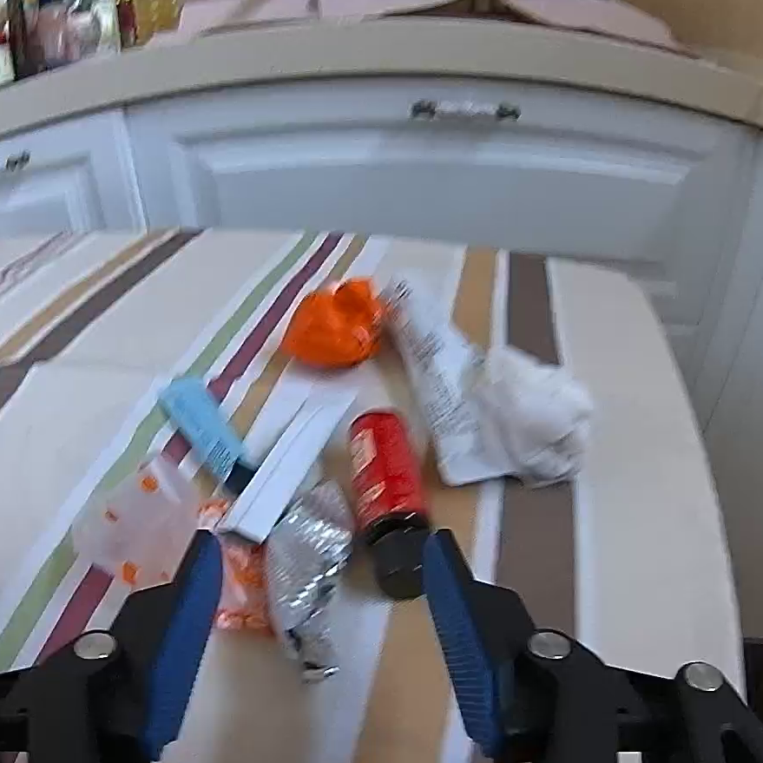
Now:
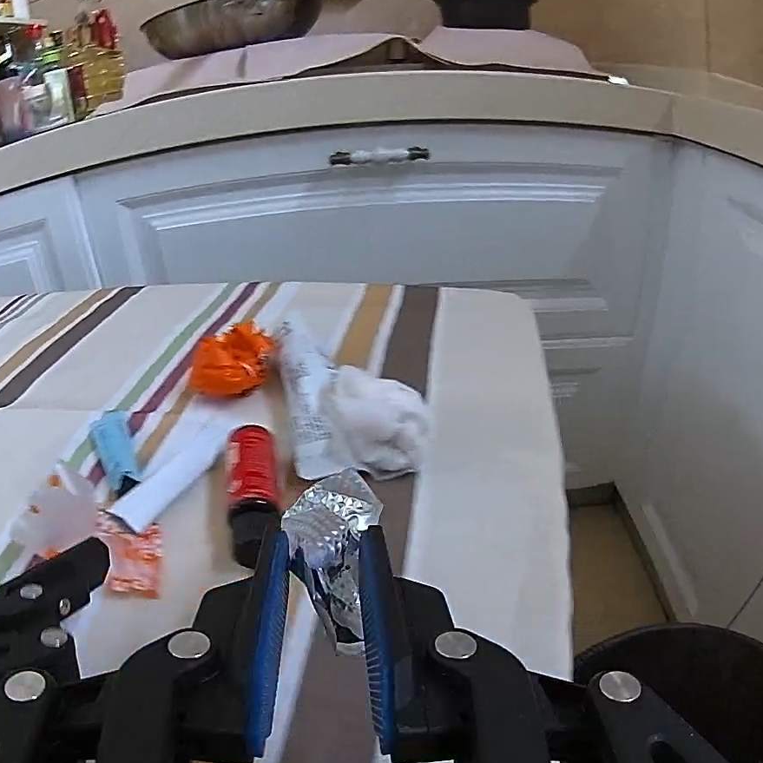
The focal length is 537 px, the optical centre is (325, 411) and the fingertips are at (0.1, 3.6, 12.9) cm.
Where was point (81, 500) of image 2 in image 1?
[182, 508]
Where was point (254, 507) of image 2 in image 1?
[402, 522]
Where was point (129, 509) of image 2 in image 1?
[247, 510]
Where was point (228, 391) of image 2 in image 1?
[333, 361]
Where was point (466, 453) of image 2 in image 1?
[619, 457]
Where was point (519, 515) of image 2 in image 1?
[681, 530]
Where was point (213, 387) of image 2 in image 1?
[314, 355]
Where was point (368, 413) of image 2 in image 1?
[543, 409]
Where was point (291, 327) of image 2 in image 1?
[408, 290]
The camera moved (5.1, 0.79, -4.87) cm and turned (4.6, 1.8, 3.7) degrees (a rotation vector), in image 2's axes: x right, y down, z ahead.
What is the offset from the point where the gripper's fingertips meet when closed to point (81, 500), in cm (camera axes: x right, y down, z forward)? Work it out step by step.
Match in image 1: (182, 508)
Lens distortion: too large to triangulate
Depth ≈ 19.2 cm
Right of the camera ≈ -9.5 cm
Down from the camera ≈ 3.5 cm
Offset = (right, down, depth) - fingertips = (-9.5, 3.5, 19.2) - (0.1, 3.6, 12.9) = (-9.6, -0.1, 6.3) cm
Between the fingers? no
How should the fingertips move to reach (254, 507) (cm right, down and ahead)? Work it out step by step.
Match in image 1: (402, 522)
Lens distortion: small
Corrected for the turn = (402, 522) rotated by (-4.6, -1.8, -3.7) degrees = (395, 562)
Shift in x = 395 - 254 = 141 px
Pixels from centre = 395 - 325 = 70 px
Depth = (focal length * move right - pixels from centre * move ahead) / shift = (537 * 5.1 - 70 * (-4.87)) / 141 = (2738.7 - (-340.9)) / 141 = 3079.6 / 141 = 21.8 cm
Right of the camera = (x - centre x) * depth / focal length = (254 - 325) * 21.8 / 537 = -2.9 cm
Down from the camera = (y - centre y) * depth / focal length = (507 - 411) * 21.8 / 537 = 3.9 cm
Offset = (right, down, depth) - fingertips = (-2.9, 3.9, 21.8) - (0.1, 3.6, 12.9) = (-3.0, 0.3, 8.9) cm
Between the fingers? no
